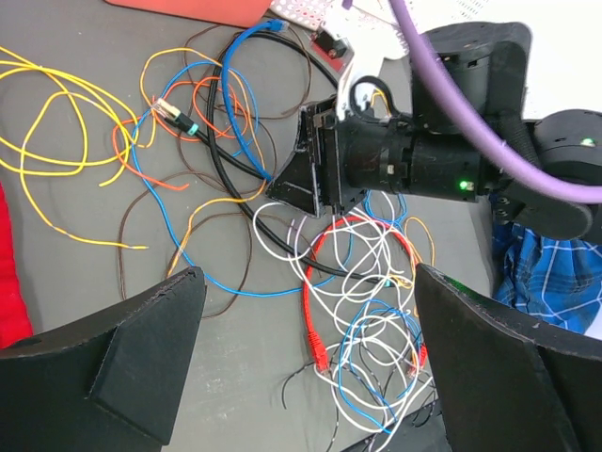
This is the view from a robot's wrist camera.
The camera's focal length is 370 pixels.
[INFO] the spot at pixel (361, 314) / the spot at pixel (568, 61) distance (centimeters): 66
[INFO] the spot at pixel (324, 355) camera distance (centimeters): 36
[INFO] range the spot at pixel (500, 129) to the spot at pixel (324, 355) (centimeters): 25
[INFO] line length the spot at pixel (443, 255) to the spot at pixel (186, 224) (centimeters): 39
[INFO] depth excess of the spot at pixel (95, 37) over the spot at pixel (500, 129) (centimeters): 11
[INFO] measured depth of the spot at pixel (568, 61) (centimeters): 69
